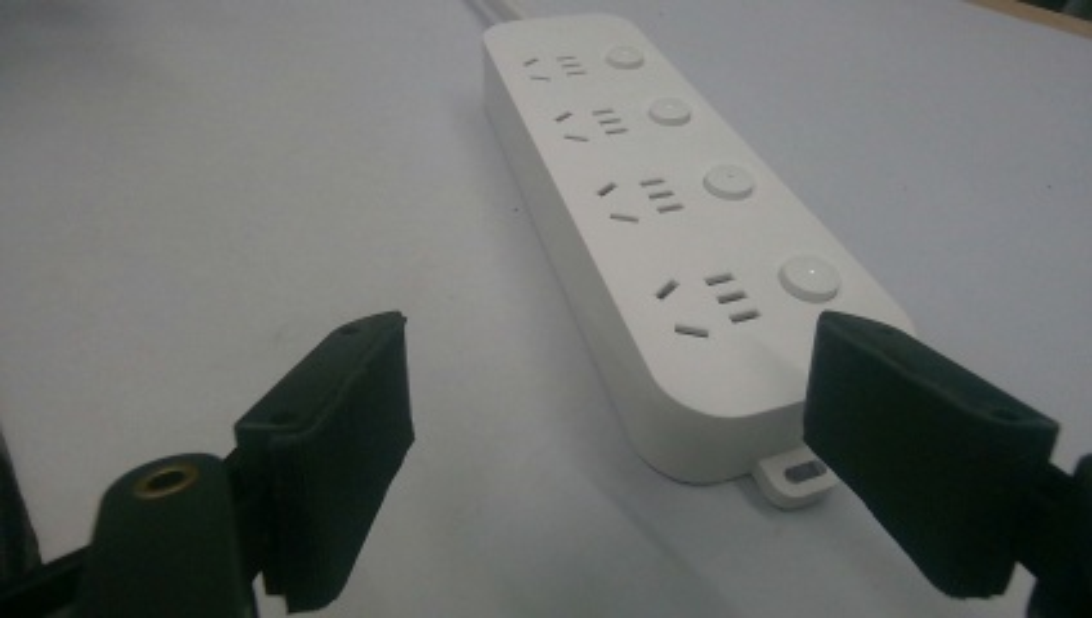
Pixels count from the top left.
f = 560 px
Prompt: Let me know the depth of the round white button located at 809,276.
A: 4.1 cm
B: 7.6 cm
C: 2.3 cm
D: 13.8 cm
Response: D

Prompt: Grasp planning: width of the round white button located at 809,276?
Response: 1.4 cm

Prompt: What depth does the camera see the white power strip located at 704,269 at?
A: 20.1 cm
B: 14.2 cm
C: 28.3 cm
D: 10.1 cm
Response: B

